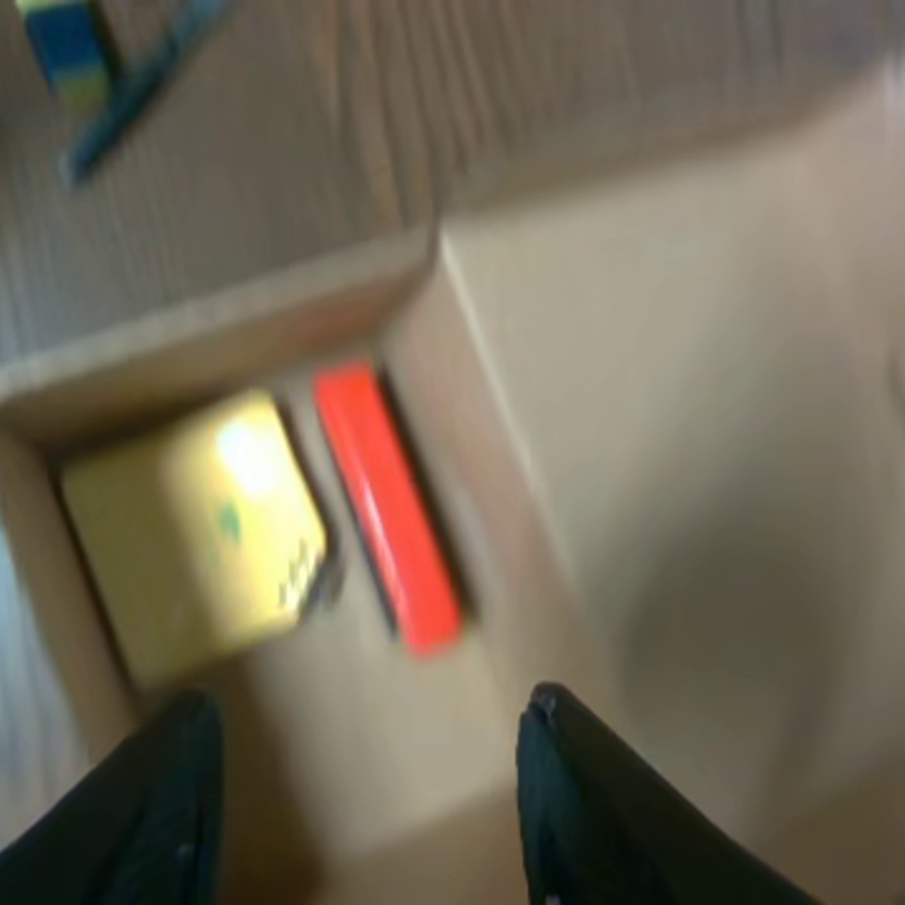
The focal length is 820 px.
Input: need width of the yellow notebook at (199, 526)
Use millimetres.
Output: about 80 mm
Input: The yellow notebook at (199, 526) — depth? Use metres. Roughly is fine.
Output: about 0.29 m
